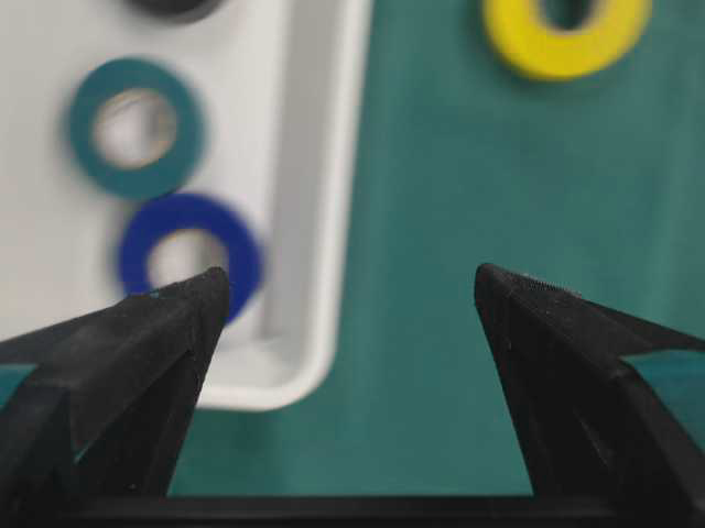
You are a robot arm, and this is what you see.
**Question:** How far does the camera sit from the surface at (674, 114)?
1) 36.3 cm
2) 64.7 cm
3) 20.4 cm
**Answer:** 1) 36.3 cm

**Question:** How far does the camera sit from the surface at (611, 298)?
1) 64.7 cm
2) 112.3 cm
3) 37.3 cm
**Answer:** 3) 37.3 cm

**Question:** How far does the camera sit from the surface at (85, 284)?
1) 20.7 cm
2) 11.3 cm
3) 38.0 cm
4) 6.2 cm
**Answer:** 3) 38.0 cm

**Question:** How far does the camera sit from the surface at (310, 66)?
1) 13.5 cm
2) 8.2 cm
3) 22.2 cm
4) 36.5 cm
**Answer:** 4) 36.5 cm

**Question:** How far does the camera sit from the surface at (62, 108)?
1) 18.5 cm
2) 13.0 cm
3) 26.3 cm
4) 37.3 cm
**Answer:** 4) 37.3 cm

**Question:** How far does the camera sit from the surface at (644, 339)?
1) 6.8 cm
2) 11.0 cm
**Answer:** 2) 11.0 cm

